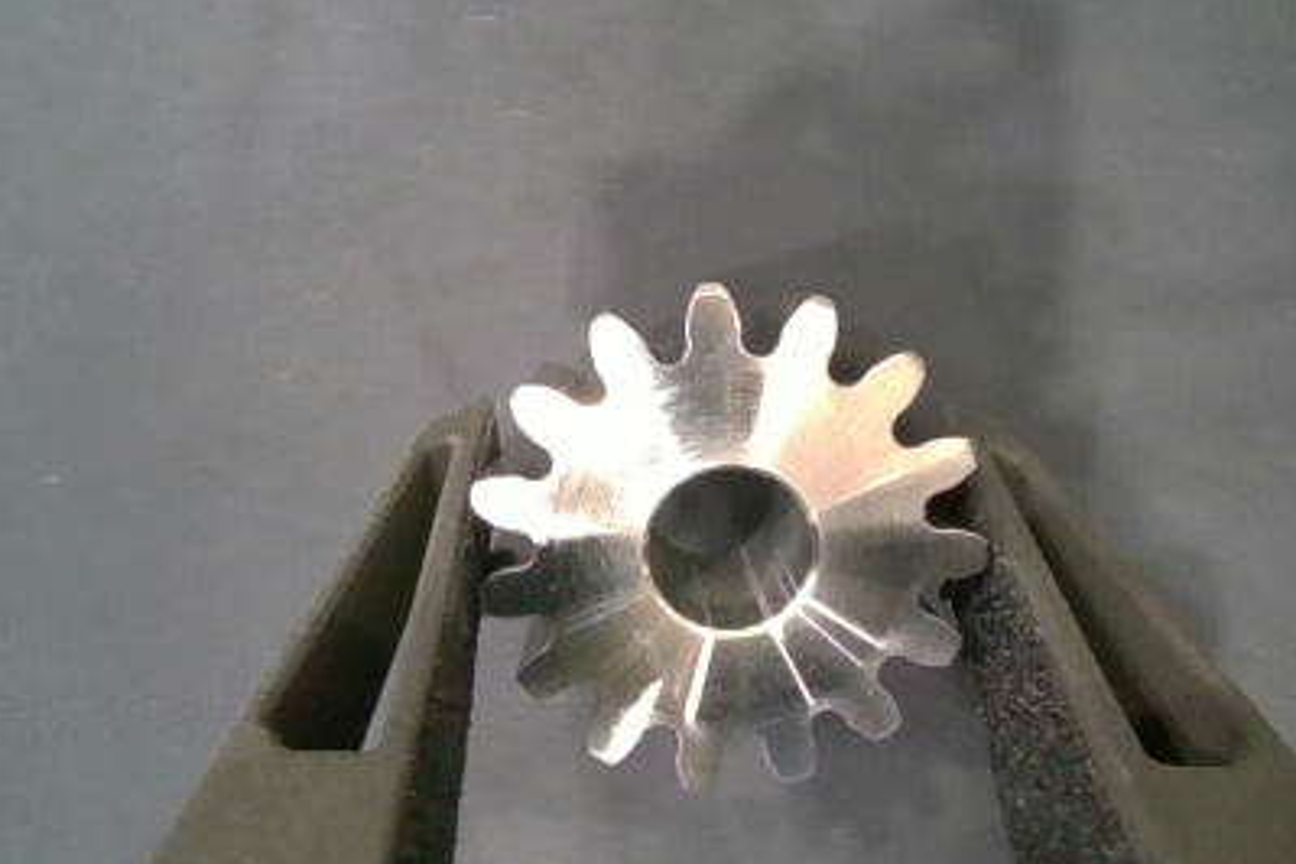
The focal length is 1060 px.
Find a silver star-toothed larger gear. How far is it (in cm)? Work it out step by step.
Pixel: (699, 641)
Opposite edges: (696, 291), (758, 735)
Apparent size = √((758 − 696)² + (735 − 291)²) = 448 px
Real size ≈ 4.4 cm
Depth = focal length × real size ÷ apparent size = 1060 × 4.4 ÷ 448 = 10.4 cm
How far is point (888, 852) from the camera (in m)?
0.16
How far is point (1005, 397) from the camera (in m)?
0.14
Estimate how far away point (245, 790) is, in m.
0.07
